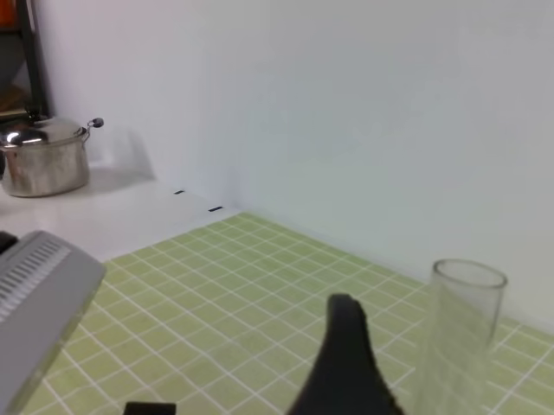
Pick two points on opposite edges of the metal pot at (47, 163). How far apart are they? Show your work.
Physical span ≈ 18.6 cm
Opposite edges: (51, 118), (51, 194)
Apparent span = 194 - 118 = 76 px
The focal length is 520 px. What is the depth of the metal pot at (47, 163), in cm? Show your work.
Depth = focal length · physical span / apparent span = 520 · 18.6 / 76 = 127.3 cm
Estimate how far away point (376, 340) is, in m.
0.66
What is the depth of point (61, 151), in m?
1.20
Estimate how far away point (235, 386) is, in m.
0.59
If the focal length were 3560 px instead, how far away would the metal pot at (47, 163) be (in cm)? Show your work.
Depth = focal length · physical span / apparent span = 3560 · 18.6 / 76 = 871.3 cm
